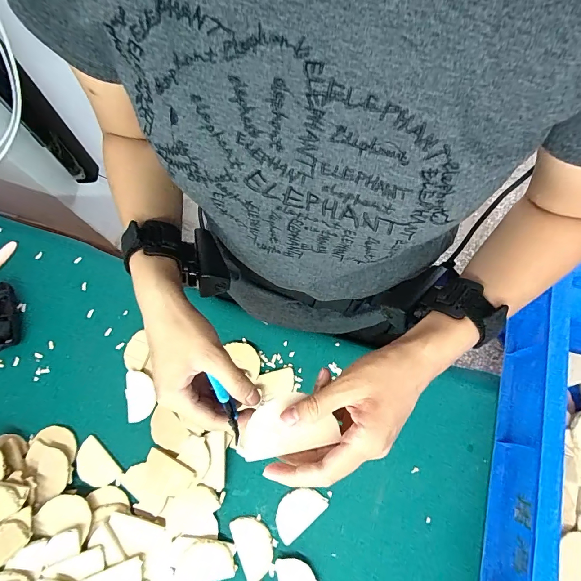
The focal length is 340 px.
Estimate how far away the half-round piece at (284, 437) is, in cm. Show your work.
Opposite edges: (236, 449), (339, 426)
Real size ≈ 8.0 cm
Size in pixels = √((339 - 236)² + (449 - 426)²) = 106 px
Distance from the camera = focal length × real size / size in pixels = 340 × 8.0 / 106 = 25.7 cm
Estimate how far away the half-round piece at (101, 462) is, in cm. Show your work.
Opposite edges: (84, 440), (119, 483)
Real size ≈ 7.5 cm
Size in pixels = √((119 - 84)² + (483 - 440)²) = 55 px
Distance from the camera = focal length × real size / size in pixels = 340 × 7.5 / 55 = 46.4 cm
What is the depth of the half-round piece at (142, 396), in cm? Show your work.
Opposite edges: (133, 370), (139, 422)
Real size ≈ 7.6 cm
Size in pixels = √((139 - 133)² + (422 - 370)²) = 52 px
Distance from the camera = focal length × real size / size in pixels = 340 × 7.6 / 52 = 49.7 cm
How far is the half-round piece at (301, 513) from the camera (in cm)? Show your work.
Opposite edges: (281, 541), (325, 497)
Real size ≈ 8.0 cm
Size in pixels = √((325 - 281)² + (541 - 497)²) = 62 px
Distance from the camera = focal length × real size / size in pixels = 340 × 8.0 / 62 = 43.9 cm
